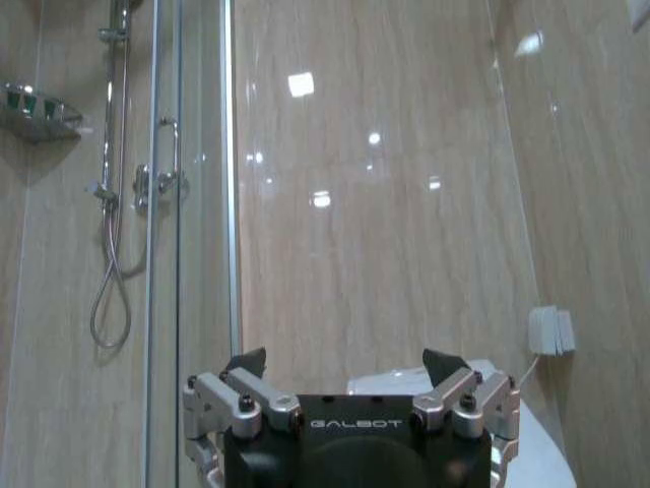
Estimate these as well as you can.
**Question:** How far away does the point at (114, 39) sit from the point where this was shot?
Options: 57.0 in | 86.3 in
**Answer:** 57.0 in

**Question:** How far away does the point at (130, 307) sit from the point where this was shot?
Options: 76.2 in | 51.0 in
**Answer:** 51.0 in

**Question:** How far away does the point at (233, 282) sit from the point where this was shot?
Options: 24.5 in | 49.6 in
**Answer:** 49.6 in

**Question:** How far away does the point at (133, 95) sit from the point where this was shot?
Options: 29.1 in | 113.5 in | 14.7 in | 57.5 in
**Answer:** 57.5 in

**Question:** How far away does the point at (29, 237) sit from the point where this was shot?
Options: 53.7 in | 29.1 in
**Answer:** 53.7 in

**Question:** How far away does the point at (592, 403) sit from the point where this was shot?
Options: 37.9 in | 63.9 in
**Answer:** 37.9 in

